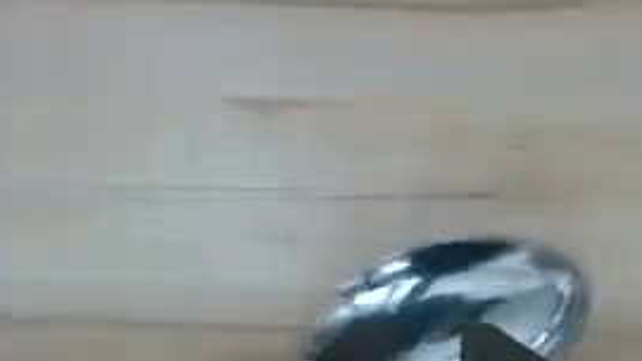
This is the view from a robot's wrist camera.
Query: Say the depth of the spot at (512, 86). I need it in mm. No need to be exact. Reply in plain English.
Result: The spot at (512, 86) sits 179 mm from the camera.
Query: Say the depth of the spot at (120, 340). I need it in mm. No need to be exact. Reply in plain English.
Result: Looking through the camera, the spot at (120, 340) is about 165 mm away.
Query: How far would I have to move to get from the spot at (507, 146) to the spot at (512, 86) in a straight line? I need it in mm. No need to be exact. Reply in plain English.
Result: The estimated distance from the spot at (512, 86) to the spot at (507, 146) is 15 mm.
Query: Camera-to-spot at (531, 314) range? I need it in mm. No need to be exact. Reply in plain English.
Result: Relative to the camera, the spot at (531, 314) sits at a depth of 164 mm.
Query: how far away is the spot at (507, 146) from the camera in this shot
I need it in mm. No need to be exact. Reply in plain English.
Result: The range from the camera to the spot at (507, 146) is 175 mm.
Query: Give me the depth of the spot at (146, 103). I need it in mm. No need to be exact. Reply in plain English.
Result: The distance from the camera to the spot at (146, 103) is 178 mm.
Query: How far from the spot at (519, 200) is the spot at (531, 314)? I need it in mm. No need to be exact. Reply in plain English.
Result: The spot at (531, 314) and the spot at (519, 200) sit about 26 mm from each other.
